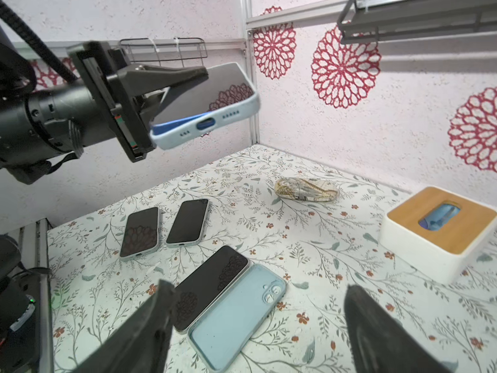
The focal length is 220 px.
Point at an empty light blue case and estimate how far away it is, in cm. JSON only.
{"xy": [239, 317], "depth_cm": 31.8}
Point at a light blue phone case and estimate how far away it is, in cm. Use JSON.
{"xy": [239, 116], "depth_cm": 13.3}
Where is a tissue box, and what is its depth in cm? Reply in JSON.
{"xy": [439, 234], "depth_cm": 34.9}
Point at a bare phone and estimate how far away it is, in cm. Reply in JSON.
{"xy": [212, 285], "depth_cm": 36.0}
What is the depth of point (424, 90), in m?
0.50
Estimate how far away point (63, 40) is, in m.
0.50
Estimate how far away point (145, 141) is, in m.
0.21
